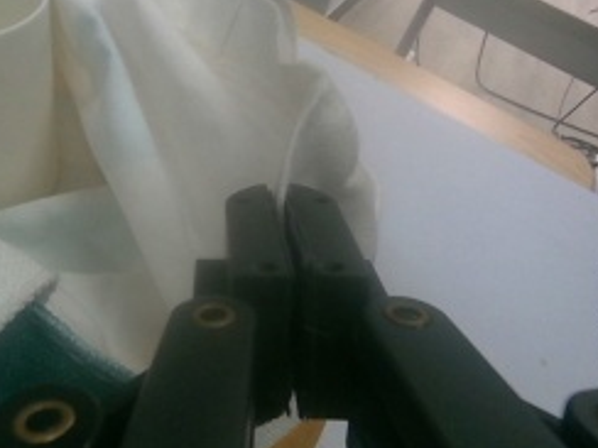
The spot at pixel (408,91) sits 49.5 cm from the camera.
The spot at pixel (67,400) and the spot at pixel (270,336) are 3.3 cm apart.
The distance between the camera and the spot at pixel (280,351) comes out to 8.2 cm.
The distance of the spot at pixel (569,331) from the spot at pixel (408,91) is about 25.3 cm.
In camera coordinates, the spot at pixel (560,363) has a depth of 30.7 cm.
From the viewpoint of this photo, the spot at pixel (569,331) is 32.6 cm away.
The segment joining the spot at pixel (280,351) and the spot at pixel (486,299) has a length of 26.2 cm.
